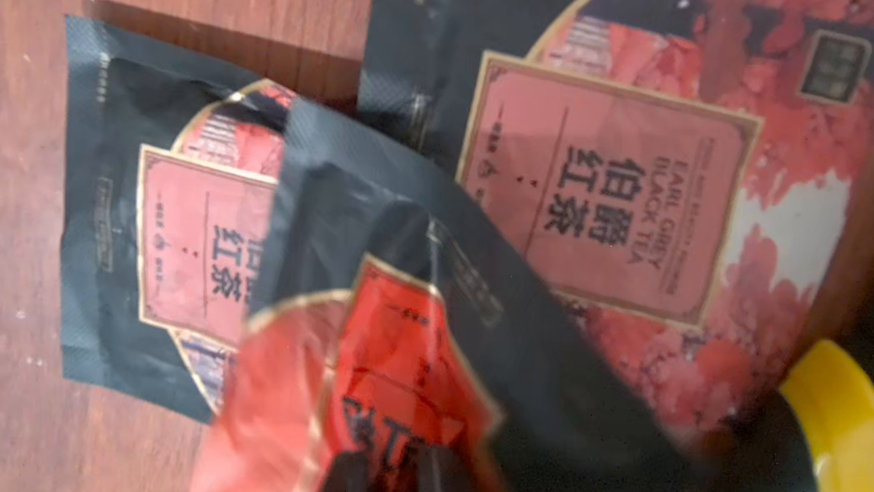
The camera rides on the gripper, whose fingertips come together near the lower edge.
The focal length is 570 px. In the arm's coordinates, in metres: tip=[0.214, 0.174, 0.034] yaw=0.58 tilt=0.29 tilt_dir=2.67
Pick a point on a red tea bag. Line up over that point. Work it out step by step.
Red tea bag: at (404, 332)
Spot straight below the gripper: (405, 489)
Gap right in the picture ≈ -0.001 m
Gap up in the picture ≈ 0.024 m
Picture right, in the arm's axes = (cos(yaw), sin(yaw)) = (cos(0.58), sin(0.58)) = (0.836, 0.548)
Picture up, in the arm's axes = (-sin(yaw), cos(yaw)) = (-0.548, 0.836)
Move = gap right * picture right + gap up * picture up = -0.001 * (0.836, 0.548) + 0.024 * (-0.548, 0.836) = (-0.014, 0.020) m
New position = tip + move = (0.214, 0.174) + (-0.014, 0.020) = (0.200, 0.194) m
Length of the move = sqrt((-0.014)^2 + 0.020^2) = 0.024 m
Lined up to begin with (within 0.02 m)? 0.024 >= 0.02, so no
